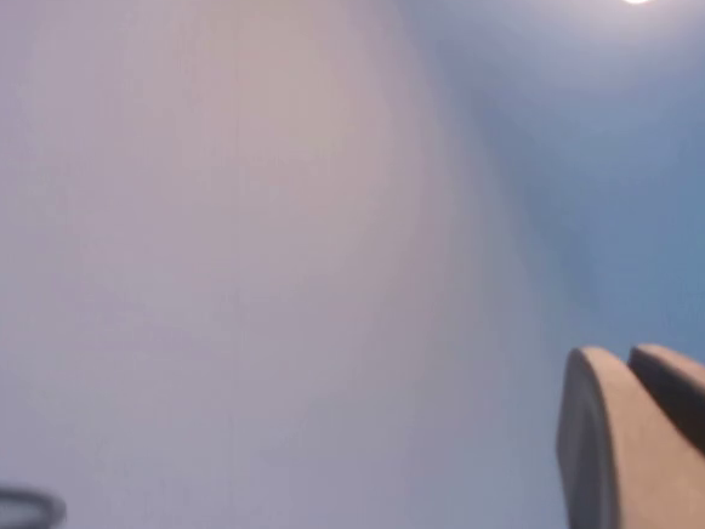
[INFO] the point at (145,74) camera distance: 77.5 cm
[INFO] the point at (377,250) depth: 85.1 cm
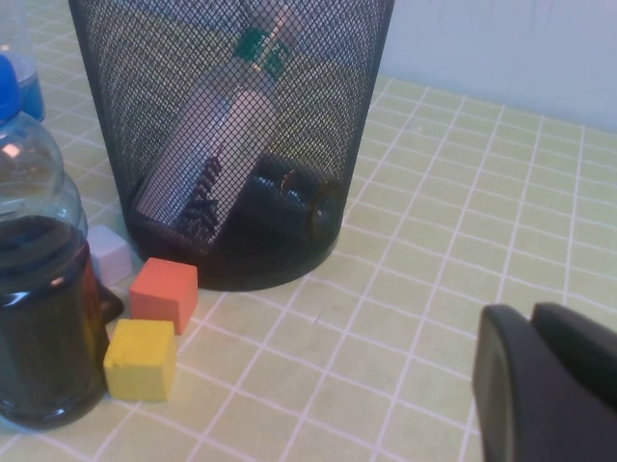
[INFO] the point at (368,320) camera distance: 45.1 cm
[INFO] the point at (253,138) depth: 37.9 cm
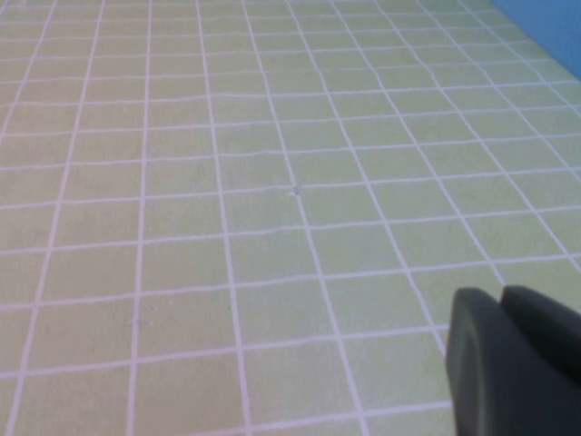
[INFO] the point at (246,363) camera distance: 26.3 cm
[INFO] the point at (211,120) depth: 42.3 cm
